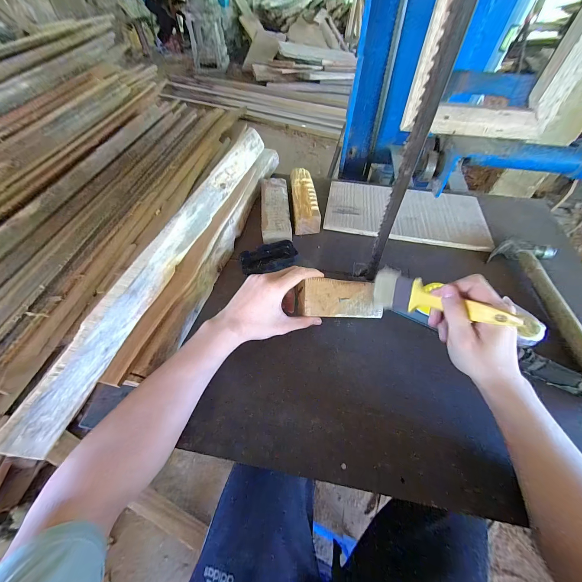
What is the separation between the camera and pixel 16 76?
0.974 m

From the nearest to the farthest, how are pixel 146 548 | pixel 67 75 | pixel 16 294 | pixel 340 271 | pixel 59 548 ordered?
pixel 59 548, pixel 340 271, pixel 146 548, pixel 16 294, pixel 67 75

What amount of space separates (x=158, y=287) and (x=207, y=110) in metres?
1.929

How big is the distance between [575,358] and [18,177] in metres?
1.628

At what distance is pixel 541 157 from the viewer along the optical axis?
27.0 cm

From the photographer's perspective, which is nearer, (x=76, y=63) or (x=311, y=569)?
(x=311, y=569)

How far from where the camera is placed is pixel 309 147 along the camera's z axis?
2.139 metres

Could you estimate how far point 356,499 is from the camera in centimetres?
85.0

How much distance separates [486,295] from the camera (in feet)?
0.870

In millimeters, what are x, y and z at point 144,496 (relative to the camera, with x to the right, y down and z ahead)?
(-477, 672, 818)

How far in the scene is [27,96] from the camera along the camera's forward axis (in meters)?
1.015

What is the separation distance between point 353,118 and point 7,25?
7.369 feet

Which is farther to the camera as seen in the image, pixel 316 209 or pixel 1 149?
pixel 1 149

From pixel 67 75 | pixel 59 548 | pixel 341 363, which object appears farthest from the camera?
pixel 67 75

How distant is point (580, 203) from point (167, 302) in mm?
1579

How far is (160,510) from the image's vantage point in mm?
817

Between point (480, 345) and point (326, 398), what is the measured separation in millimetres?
197

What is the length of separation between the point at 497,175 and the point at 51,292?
5.913 feet

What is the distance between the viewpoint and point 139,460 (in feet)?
0.885

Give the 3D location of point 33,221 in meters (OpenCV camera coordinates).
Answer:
(-0.992, -0.268, 0.966)

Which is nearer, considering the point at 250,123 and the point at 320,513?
the point at 320,513

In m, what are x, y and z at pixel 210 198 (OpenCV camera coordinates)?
(-0.157, -0.180, 0.488)

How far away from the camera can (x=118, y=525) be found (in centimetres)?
77.5
